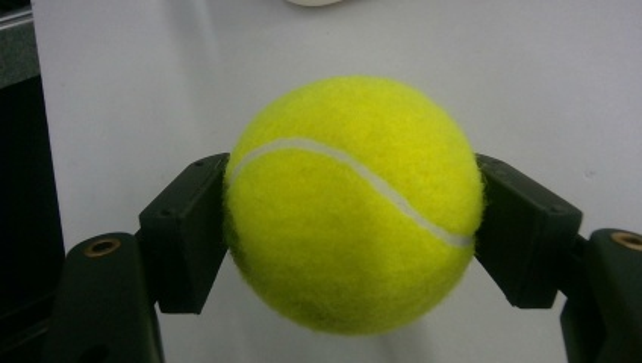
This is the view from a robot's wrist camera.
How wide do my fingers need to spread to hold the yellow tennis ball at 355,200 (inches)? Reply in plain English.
Probably around 2.6 inches.

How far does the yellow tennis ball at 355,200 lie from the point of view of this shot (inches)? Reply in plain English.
That's 2.8 inches.

